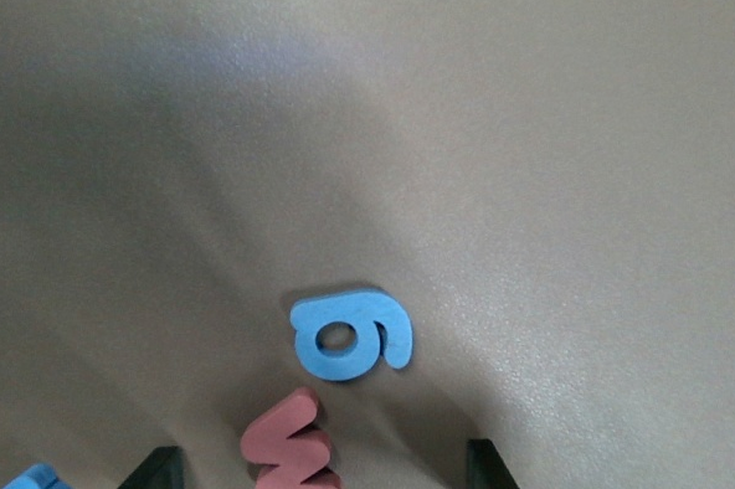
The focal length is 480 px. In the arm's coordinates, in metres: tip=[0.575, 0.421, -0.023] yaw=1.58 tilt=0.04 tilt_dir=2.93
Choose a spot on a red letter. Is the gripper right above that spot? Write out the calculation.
Red letter: pixel (293, 468)
Spot straight below the gripper: (326, 447)
Offset right in the image ≈ -0.008 m
Offset up in the image ≈ 0.006 m (measured in the arm's xy plane; from this camera angle, the point appears below the landing spot)
Image right, in the arm's axes = (cos(yaw), sin(yaw)) = (cos(1.58), sin(1.58)) = (-0.009, 1.000)
Image up, in the arm's axes = (-sin(yaw), cos(yaw)) = (-1.000, -0.009)
Move = offset right · image right + offset up · image up = -0.008 · (-0.009, 1.000) + 0.006 · (-1.000, -0.009) = (-0.006, -0.008) m
Goal = tip + move = (0.575, 0.421) + (-0.006, -0.008) = (0.569, 0.413) m
Distance to move = √((-0.006)² + (-0.008)²) = 0.010 m
Lined up (within 0.02 m)? 0.010 < 0.02, so yes
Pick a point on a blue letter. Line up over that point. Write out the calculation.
Blue letter: pixel (351, 333)
Spot straight below the gripper: (326, 447)
Offset right in the image ≈ 0.009 m
Offset up in the image ≈ 0.044 m
Image right, in the arm's axes = (cos(yaw), sin(yaw)) = (cos(1.58), sin(1.58)) = (-0.009, 1.000)
Image up, in the arm's axes = (-sin(yaw), cos(yaw)) = (-1.000, -0.009)
Move = offset right · image right + offset up · image up = 0.009 · (-0.009, 1.000) + 0.044 · (-1.000, -0.009) = (-0.044, 0.009) m
Goal = tip + move = (0.575, 0.421) + (-0.044, 0.009) = (0.531, 0.430) m
Distance to move = √((-0.044)² + 0.009²) = 0.045 m
Already lined up (within 0.02 m)? 0.045 ≥ 0.02, so no
